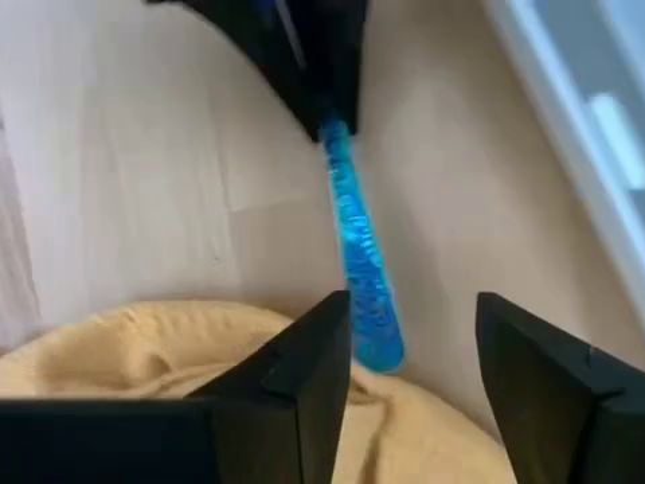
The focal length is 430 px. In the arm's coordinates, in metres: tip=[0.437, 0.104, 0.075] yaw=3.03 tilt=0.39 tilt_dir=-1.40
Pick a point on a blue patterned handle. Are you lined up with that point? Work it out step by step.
Blue patterned handle: pixel (378, 338)
Where the gripper would land: (421, 288)
Error right in the image ≈ -0.016 m
Error up in the image ≈ -0.017 m
Image right, in the arm's axes = (cos(yaw), sin(yaw)) = (cos(3.03), sin(3.03)) = (-0.994, 0.111)
Image up, in the arm's axes = (-sin(yaw), cos(yaw)) = (-0.111, -0.994)
Move = error right · image right + error up · image up = -0.016 · (-0.994, 0.111) + (-0.017) · (-0.111, -0.994) = (0.018, 0.015) m
Target = tip + move = (0.437, 0.104) + (0.018, 0.015) = (0.455, 0.119) m
Length of the move = √(0.018² + 0.015²) = 0.023 m
Lined up (within 0.02 m)? 0.023 ≥ 0.02, so no
